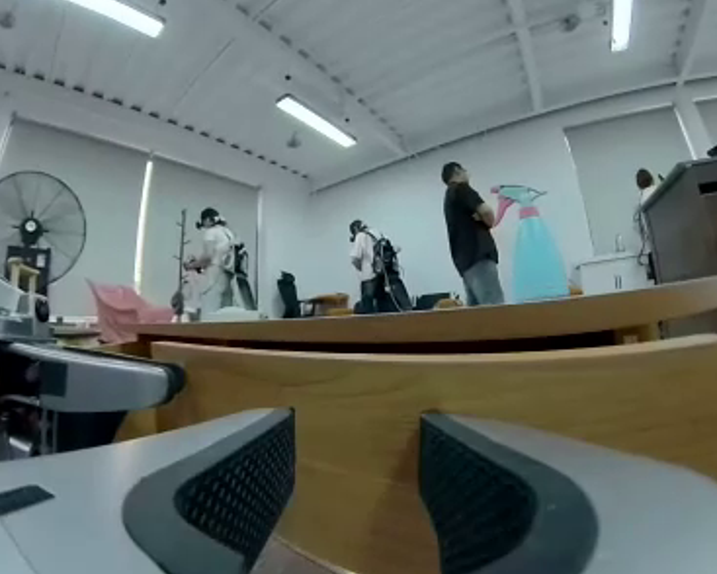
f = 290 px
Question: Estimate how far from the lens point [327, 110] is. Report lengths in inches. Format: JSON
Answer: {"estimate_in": 122.0}

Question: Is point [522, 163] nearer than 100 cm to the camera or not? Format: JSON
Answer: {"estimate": false}

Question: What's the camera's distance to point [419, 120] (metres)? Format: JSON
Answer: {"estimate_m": 3.371}

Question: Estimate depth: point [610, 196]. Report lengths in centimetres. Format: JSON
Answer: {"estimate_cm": 256.9}

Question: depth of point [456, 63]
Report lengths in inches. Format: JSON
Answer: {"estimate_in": 94.5}

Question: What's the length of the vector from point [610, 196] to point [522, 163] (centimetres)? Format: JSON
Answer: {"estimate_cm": 108.8}

